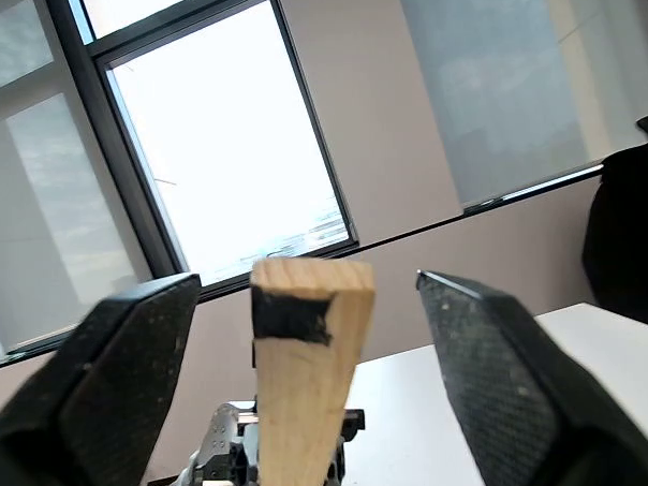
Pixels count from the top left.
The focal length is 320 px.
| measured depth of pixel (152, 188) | 1.6 m |
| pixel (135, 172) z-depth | 1.6 m |
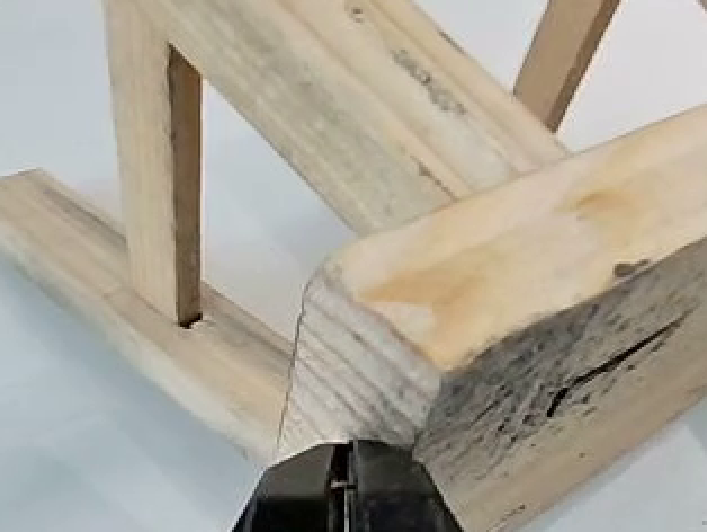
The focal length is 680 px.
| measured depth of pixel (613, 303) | 0.1 m |
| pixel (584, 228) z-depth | 0.1 m |
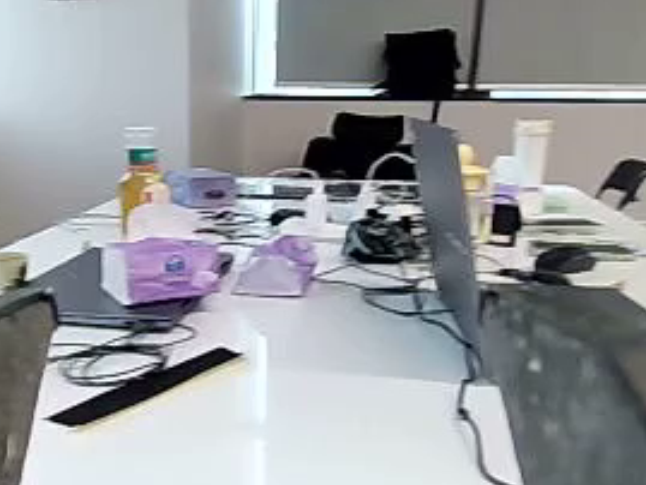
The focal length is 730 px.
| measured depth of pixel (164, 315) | 0.8 m |
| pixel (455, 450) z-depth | 0.6 m |
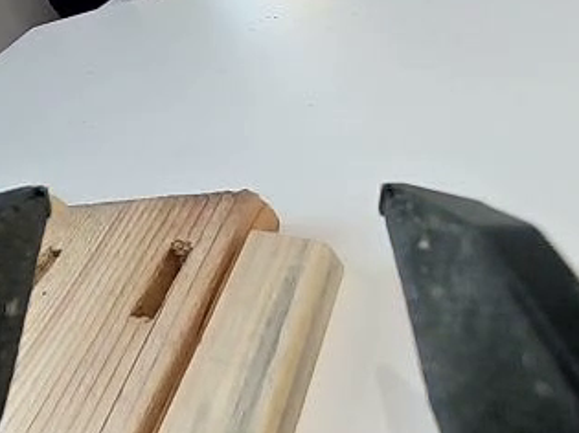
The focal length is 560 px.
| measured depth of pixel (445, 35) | 0.3 m |
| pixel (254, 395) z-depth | 0.2 m |
